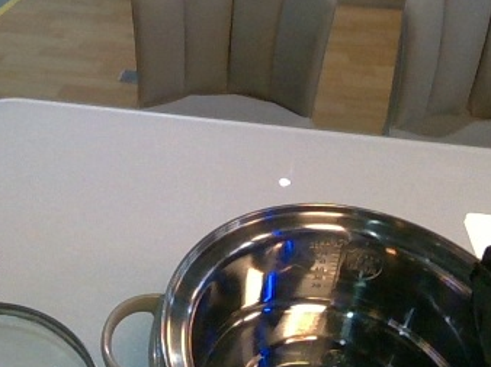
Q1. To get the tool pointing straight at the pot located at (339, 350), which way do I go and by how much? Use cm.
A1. 11.3 centimetres to the right, then 28.6 centimetres down

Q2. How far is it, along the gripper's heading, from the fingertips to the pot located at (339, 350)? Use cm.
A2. about 21.9 centimetres

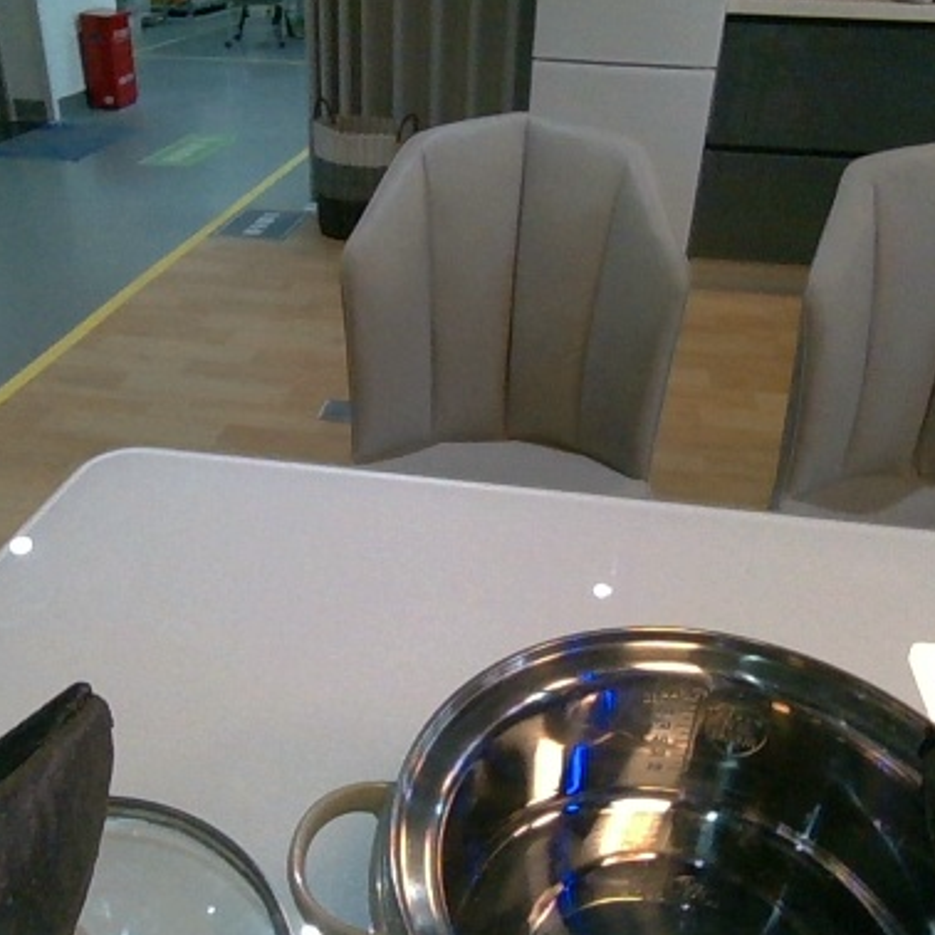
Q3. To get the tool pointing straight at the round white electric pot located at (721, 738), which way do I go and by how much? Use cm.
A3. 12.4 centimetres to the right, then 23.2 centimetres down

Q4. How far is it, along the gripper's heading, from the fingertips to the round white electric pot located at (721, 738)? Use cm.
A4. about 24.9 centimetres

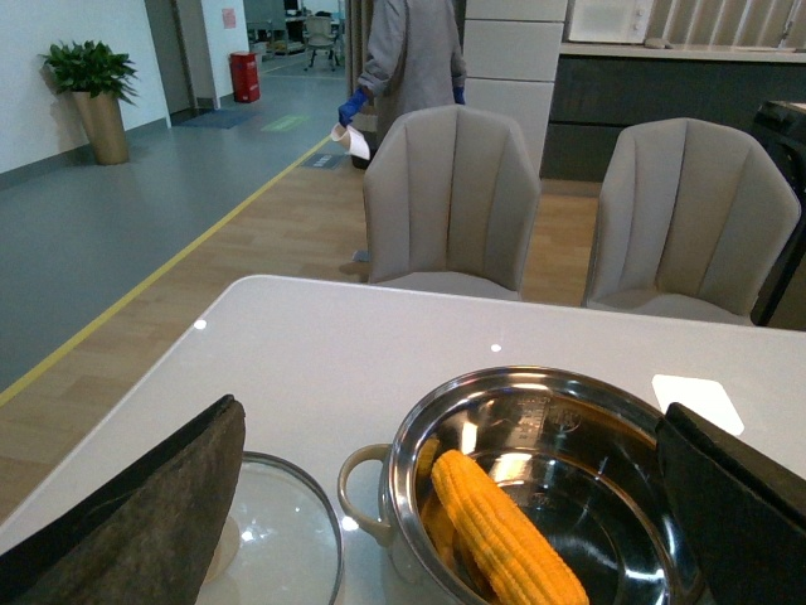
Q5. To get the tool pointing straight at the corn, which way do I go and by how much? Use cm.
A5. 5.9 centimetres to the right, then 22.8 centimetres down

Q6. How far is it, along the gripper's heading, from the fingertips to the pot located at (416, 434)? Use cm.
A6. about 21.1 centimetres

